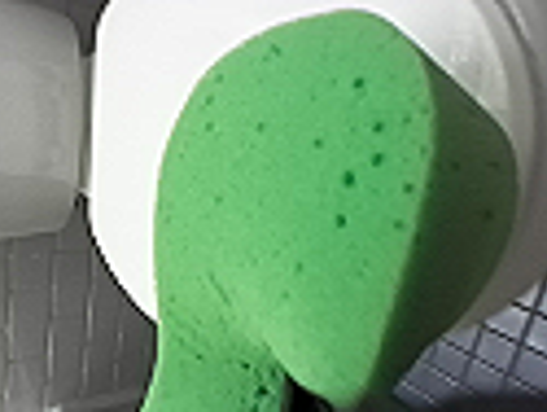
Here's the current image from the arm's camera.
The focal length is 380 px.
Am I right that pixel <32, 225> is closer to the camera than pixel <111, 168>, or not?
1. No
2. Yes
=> 1
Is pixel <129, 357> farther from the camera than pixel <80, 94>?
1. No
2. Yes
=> 2
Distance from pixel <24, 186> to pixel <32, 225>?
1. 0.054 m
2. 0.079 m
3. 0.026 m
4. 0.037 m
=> 2
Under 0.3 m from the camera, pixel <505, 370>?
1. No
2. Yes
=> 1
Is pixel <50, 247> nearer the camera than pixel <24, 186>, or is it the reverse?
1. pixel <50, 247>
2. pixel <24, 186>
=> 2
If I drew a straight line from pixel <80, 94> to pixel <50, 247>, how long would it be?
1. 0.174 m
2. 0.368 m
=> 2
